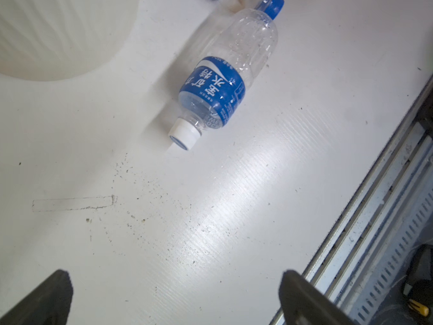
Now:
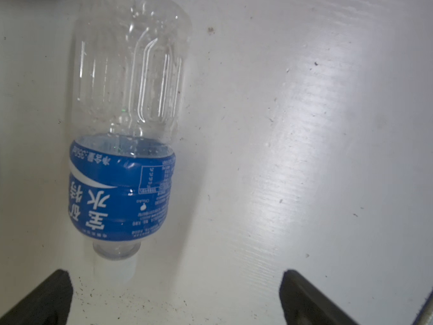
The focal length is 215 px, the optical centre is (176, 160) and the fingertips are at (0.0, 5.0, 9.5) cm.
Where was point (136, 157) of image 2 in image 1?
[239, 77]
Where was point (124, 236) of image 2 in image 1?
[217, 109]
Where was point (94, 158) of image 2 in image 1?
[225, 63]
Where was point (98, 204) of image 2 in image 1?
[217, 83]
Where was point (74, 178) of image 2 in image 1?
[207, 68]
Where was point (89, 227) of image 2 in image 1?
[206, 92]
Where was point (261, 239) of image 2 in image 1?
[250, 182]
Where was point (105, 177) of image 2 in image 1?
[226, 74]
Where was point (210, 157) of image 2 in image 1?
[244, 120]
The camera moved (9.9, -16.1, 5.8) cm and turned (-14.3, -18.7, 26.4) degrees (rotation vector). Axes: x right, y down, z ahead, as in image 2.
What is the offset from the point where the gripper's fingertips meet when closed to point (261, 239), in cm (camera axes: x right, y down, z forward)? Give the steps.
Match in image 1: (250, 182)
Lens distortion: small
Without the rotation = (250, 182) rotated by (14.3, 18.7, -26.4) degrees = (332, 66)
Shift in y = 66 - 239 = -173 px
Pixels from centre = 66 - 160 = -94 px
Depth = (focal length · move down - pixels from centre · move ahead) / shift = (215 · (-16.1) - (-94) · 5.8) / (-173) = (-3461.5 - (-545.2)) / (-173) = -2916.3 / (-173) = 16.9 cm
Right of the camera ≈ 6.7 cm
Down from the camera ≈ 5.8 cm
From the fingertips = (right, down, depth) - fingertips = (6.7, 5.8, 16.9) - (0.0, 5.0, 9.5) = (6.7, 0.8, 7.4) cm
Between the fingers? no
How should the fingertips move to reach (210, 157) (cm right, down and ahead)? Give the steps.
Match in image 1: (244, 120)
Lens distortion: small
Without the rotation = (244, 120) rotated by (14.3, 18.7, -26.4) degrees = (295, -5)
Shift in y = -5 - 157 = -162 px
Pixels from centre = -5 - 160 = -165 px
Depth = (focal length · move down - pixels from centre · move ahead) / shift = (215 · (-16.1) - (-165) · 5.8) / (-162) = (-3461.5 - (-957)) / (-162) = -2504.5 / (-162) = 15.5 cm
Right of the camera = (x - centre x) · depth / focal length = (210 - 176) · 15.5 / 215 = 2.5 cm
Down from the camera = (y - centre y) · depth / focal length = (157 - 160) · 15.5 / 215 = -0.2 cm
From the fingertips = (right, down, depth) - fingertips = (2.5, -0.2, 15.5) - (0.0, 5.0, 9.5) = (2.5, -5.2, 6.0) cm
Between the fingers? no
